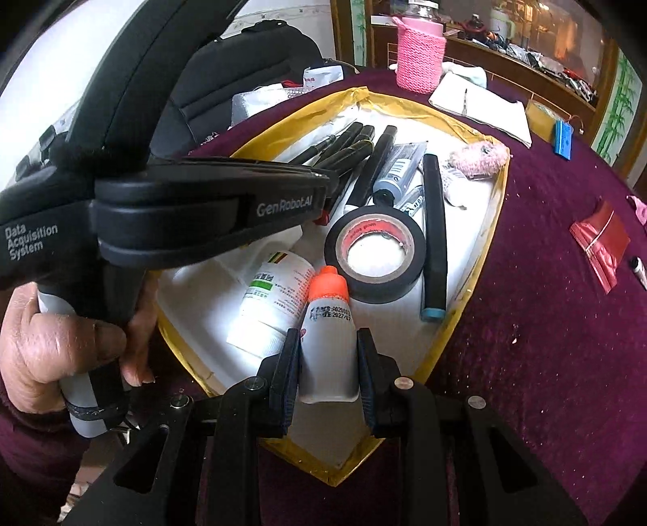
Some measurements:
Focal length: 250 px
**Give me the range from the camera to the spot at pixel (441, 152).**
0.20 m

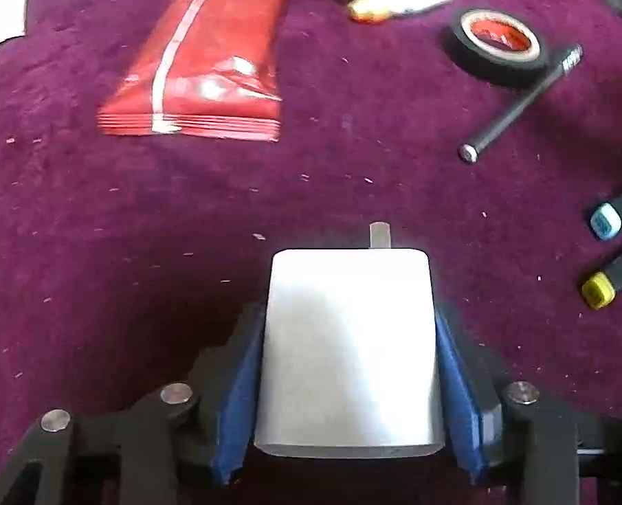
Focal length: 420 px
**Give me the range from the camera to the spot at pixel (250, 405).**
0.09 m

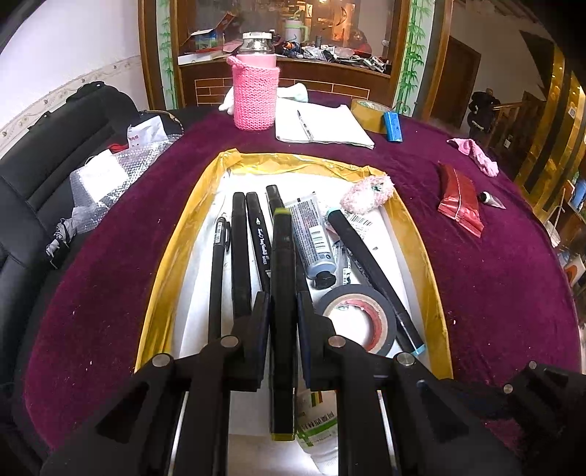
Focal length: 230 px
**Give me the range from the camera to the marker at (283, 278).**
0.12 m

